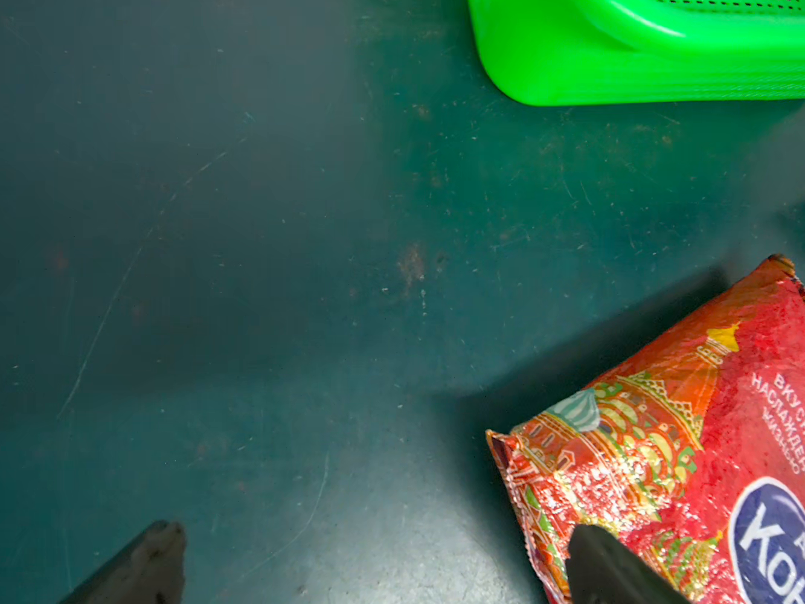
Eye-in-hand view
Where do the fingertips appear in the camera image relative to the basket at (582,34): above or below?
below
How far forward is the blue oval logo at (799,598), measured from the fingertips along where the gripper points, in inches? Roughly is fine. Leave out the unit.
2
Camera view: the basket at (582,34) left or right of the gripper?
right
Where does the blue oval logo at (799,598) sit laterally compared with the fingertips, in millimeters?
198 right
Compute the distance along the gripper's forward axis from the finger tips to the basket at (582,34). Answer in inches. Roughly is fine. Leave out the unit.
6
